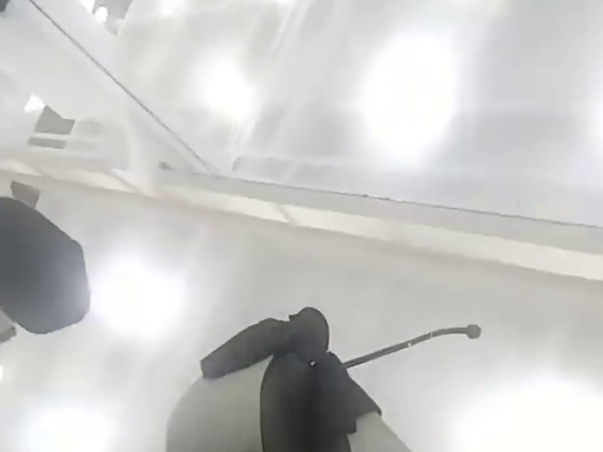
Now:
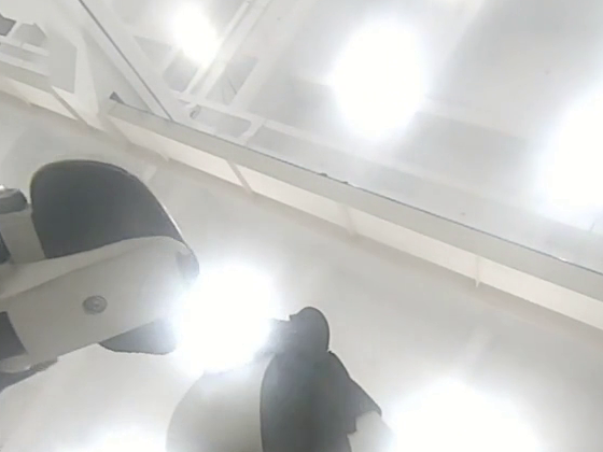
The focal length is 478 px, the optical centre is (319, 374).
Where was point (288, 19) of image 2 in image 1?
[310, 58]
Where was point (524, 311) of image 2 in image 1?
[602, 293]
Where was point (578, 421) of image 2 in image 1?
out of view
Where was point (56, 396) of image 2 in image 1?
[147, 446]
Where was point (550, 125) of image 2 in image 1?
[596, 95]
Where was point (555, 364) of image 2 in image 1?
out of view
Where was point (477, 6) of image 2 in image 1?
out of view
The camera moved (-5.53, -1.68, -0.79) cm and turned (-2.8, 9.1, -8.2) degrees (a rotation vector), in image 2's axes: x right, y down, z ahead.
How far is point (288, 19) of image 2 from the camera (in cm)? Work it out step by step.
Match in image 1: (310, 58)
Lens distortion: small
Corrected for the turn = (310, 58) rotated by (2.8, -9.1, 8.2) degrees = (281, 17)
Shift in x = 281 - 288 = -7 px, too small to triangulate
Estimated depth ≈ 444.4 cm
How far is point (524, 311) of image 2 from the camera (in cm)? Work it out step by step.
Match in image 1: (602, 293)
Lens distortion: small
Corrected for the turn = (602, 293) rotated by (2.8, -9.1, 8.2) degrees = (519, 309)
Shift in x = 519 - 524 = -5 px, too small to triangulate
Estimated depth ≈ 424.7 cm
